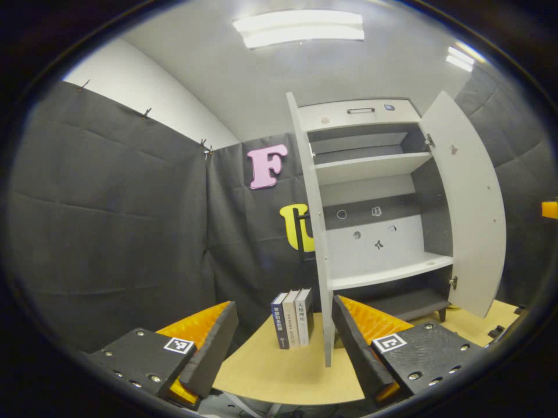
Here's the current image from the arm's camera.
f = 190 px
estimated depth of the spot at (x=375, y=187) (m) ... 0.68
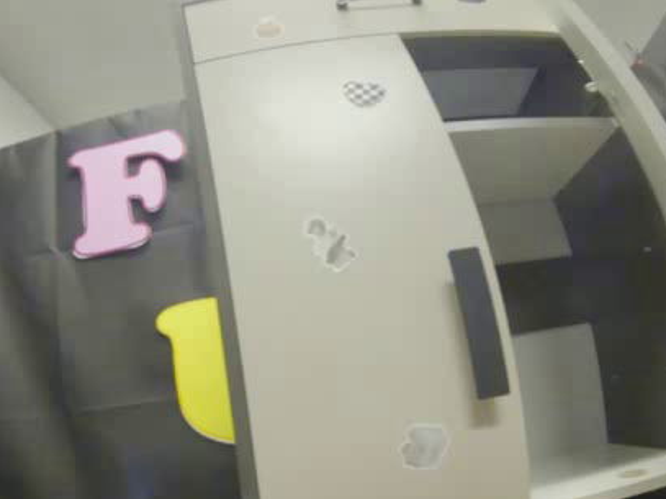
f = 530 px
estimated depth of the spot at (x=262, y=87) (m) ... 0.61
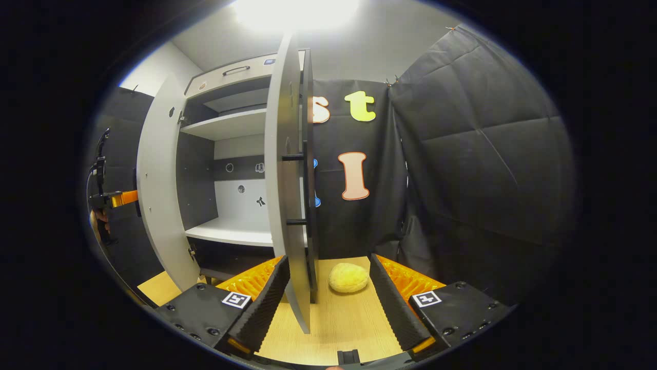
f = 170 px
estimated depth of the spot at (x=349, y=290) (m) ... 0.35
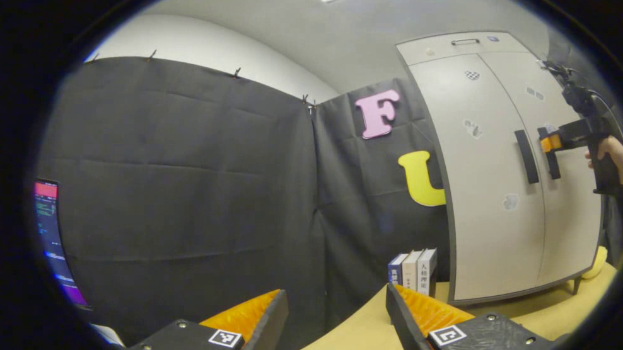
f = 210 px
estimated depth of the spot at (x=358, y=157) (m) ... 1.21
